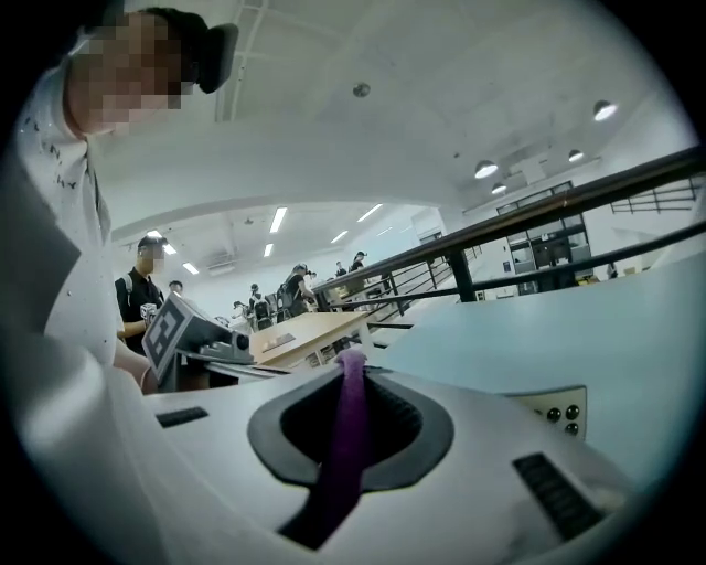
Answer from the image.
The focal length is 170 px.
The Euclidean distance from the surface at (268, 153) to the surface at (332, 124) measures 4.2 feet.
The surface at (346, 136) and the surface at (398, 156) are 4.0 feet apart.
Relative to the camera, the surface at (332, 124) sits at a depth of 6.9 feet.
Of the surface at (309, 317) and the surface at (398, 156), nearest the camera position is the surface at (309, 317).
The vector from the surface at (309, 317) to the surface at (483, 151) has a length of 16.6 feet.
